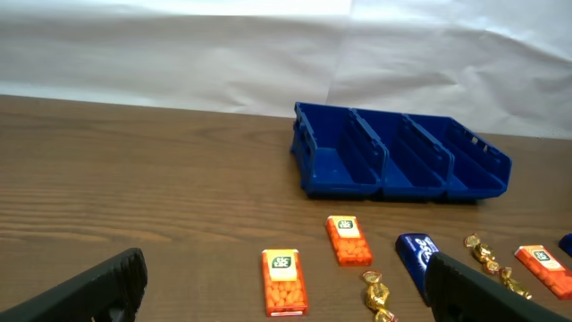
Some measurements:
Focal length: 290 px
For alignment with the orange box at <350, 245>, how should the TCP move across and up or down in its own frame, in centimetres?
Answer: In the gripper's own frame, pointing the fingers straight at the orange box at <350, 245> calls for a shift of 6.8 centimetres to the right and 15.6 centimetres down.
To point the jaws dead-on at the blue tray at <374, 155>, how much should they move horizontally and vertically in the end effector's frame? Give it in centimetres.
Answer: Aligning the claw with the blue tray at <374, 155> in the gripper's own frame takes 11.0 centimetres to the right and 9.5 centimetres down.
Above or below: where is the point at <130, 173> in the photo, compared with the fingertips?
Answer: The point at <130, 173> appears above the fingertips in the photo.
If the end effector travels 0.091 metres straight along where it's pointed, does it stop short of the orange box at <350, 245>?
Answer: Yes.
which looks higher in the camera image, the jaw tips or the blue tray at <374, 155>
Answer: In the camera image, the blue tray at <374, 155> appears higher than the jaw tips.
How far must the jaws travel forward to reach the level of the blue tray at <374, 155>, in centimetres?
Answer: Looks like 29.5 centimetres.
